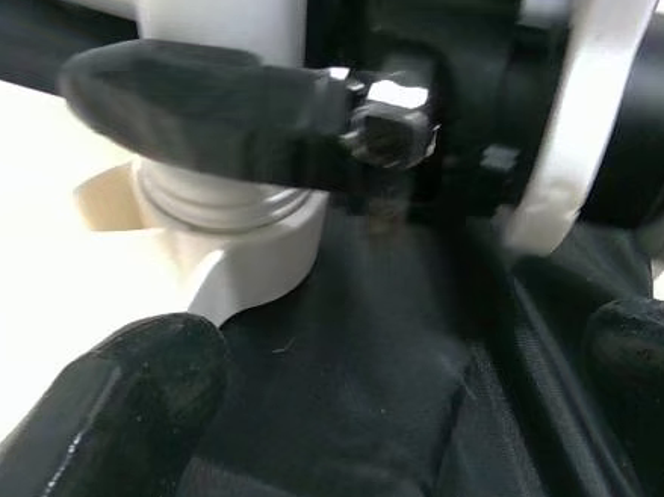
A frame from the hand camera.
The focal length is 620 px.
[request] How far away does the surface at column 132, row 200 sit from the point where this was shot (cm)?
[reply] Its depth is about 18.1 centimeters.
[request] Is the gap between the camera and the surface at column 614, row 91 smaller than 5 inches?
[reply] Yes
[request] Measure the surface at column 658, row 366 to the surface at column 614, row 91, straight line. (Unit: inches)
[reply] Roughly 1.9 inches in a straight line.
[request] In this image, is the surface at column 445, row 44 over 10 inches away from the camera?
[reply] No
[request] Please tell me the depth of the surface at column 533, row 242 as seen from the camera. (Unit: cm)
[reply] I'd say 12.5 centimeters.
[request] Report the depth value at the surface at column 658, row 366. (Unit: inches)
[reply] Close to 3.1 inches.
